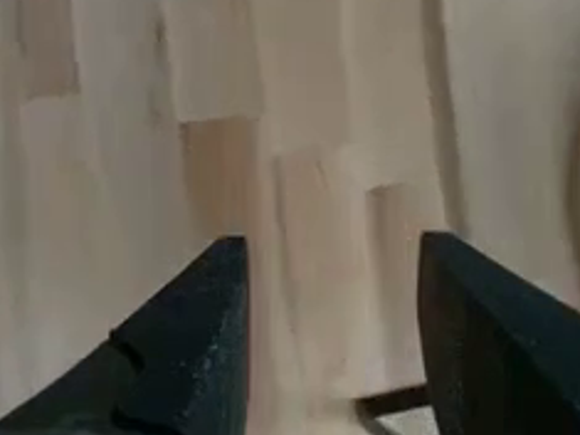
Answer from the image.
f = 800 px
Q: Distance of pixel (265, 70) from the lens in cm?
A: About 39.9 centimeters
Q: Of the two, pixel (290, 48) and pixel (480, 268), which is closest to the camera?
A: Pixel (480, 268)
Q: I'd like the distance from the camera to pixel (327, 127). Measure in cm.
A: About 41.0 centimeters
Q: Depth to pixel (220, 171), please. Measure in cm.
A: About 39.7 centimeters
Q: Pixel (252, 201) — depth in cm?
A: About 40.2 centimeters
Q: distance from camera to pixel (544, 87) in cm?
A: About 27.5 centimeters
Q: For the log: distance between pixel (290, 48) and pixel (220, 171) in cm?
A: About 7.2 centimeters
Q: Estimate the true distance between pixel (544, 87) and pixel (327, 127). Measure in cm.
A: About 15.2 centimeters
